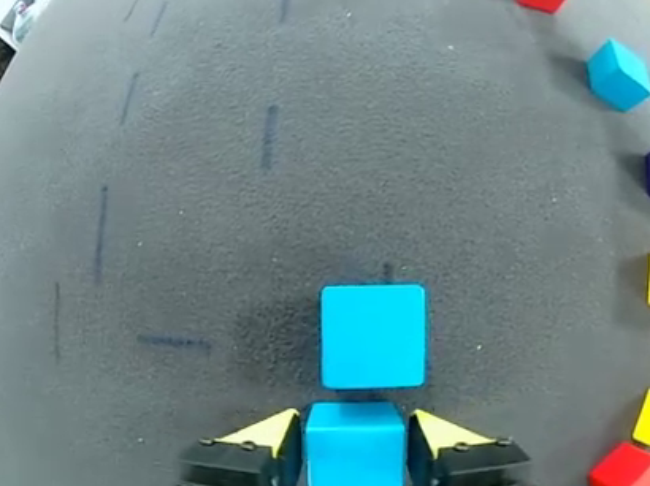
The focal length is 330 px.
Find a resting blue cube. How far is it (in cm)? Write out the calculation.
Pixel: (374, 336)
Opposite edges: (319, 336), (427, 336)
Span in pixels = 427 - 319 = 108 px
Actual span: about 3.2 cm
Depth = focal length * actual span / span in pixels = 330 * 3.2 / 108 = 9.8 cm
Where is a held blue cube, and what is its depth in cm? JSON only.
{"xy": [354, 456], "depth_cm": 9.1}
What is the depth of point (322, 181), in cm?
12.8
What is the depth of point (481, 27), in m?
0.135
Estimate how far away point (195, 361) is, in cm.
12.3
